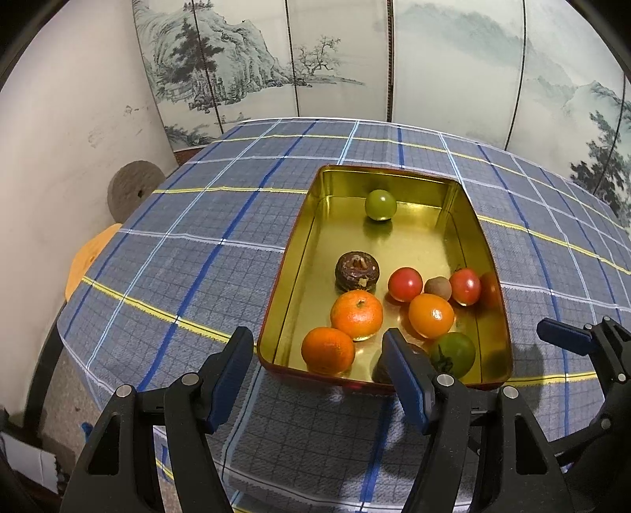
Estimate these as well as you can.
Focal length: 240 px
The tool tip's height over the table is 0.064m.
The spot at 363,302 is 0.033m above the table.
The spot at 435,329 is 0.023m above the table.
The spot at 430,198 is 0.017m above the table.
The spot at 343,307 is 0.031m above the table.
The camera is 0.188m above the table.
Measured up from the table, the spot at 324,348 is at 0.035m.
